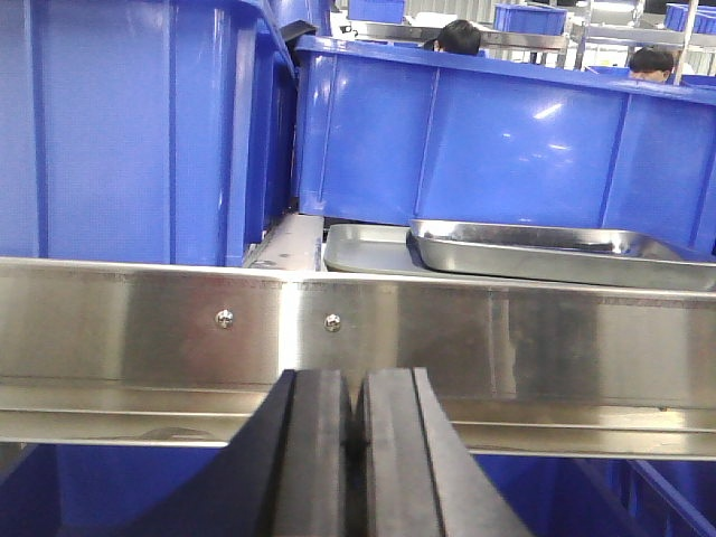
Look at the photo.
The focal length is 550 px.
How far back from the lens is the spot at pixel column 508, row 247? Roughly is fine. Write numbers in words.
Answer:
Four hundred twenty-seven millimetres.
Depth reading at the deep blue plastic bins at pixel column 492, row 135? Roughly is fine. Write numbers in words.
Answer:
Five hundred fifty-one millimetres.
If I'm looking through this camera, how far away is the long flat steel shelf rail at pixel column 358, row 331? Roughly is fine. Write numbers in words.
Answer:
Three hundred millimetres.
Please report how much more distance separates the camera from the spot at pixel column 630, row 124 than from the spot at pixel column 415, row 477. Roughly is fine. Write numbers in words.
Answer:
Four hundred seventy-five millimetres.
Distance from the long flat steel shelf rail at pixel column 358, row 331 to the deep blue plastic bins at pixel column 492, row 135? Roughly is fine. Write numbers in words.
Answer:
Three hundred twenty-six millimetres.
